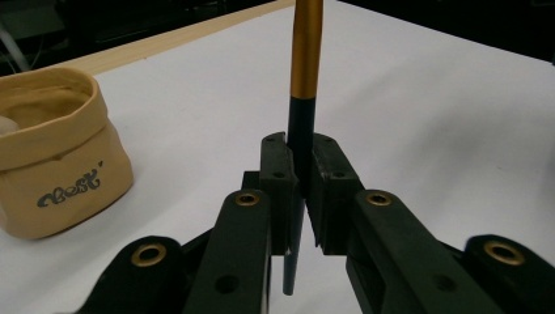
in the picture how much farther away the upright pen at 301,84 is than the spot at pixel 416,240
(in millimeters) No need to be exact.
Roughly 27 millimetres.
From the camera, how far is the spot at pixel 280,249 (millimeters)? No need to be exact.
I'd estimate 84 millimetres.
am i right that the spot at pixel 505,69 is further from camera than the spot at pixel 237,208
yes
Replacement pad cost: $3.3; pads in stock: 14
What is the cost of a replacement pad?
$3.3
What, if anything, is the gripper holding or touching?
It is holding a thin stick-shaped object, gold at the top and dark below.
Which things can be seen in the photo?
Gripper, thin gold-and-dark stick, tan container, white tabletop
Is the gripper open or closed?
It is closed around an object.
